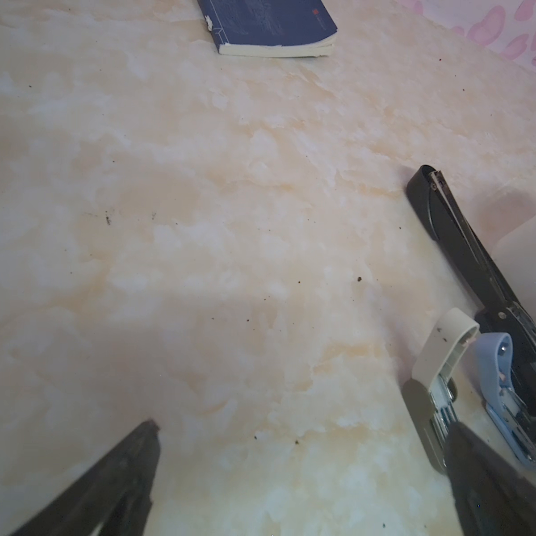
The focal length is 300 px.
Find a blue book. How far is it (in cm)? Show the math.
Position in the image: (270, 28)
Edges: (208, 28), (336, 28)
Size in the image = 336 - 208 = 128 px
True size ~ 13.1 cm
Distance = focal length * true size / size in the image = 300 * 13.1 / 128 = 30.7 cm
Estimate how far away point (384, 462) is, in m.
0.198
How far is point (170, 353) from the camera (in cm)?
17.6
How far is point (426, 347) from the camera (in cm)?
19.3
